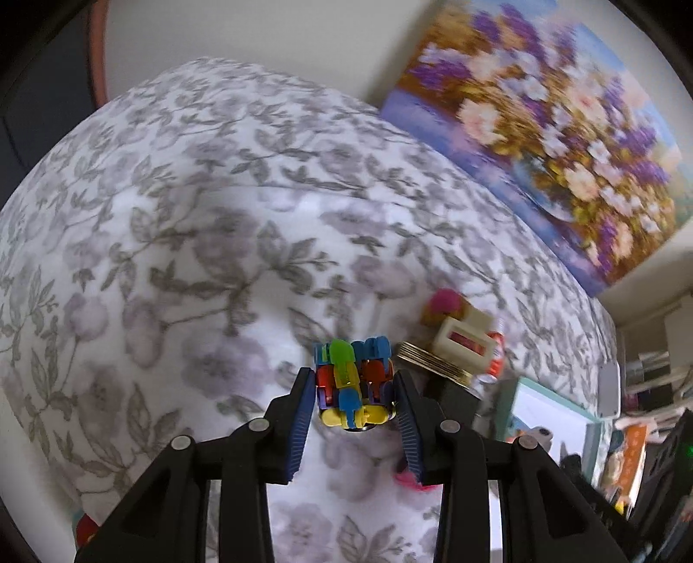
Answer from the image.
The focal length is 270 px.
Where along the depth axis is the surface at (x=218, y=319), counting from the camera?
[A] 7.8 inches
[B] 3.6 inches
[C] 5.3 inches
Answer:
A
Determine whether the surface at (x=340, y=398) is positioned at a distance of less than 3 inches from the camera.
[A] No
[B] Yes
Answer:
A
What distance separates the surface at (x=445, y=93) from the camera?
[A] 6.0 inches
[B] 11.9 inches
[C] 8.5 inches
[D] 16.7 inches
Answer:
B
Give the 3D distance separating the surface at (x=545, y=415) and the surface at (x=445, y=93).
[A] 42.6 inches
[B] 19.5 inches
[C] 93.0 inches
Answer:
B
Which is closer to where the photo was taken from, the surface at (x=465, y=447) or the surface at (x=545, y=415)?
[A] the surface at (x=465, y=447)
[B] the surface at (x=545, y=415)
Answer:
A
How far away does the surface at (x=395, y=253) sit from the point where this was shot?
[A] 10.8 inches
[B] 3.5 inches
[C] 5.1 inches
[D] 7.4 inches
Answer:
A
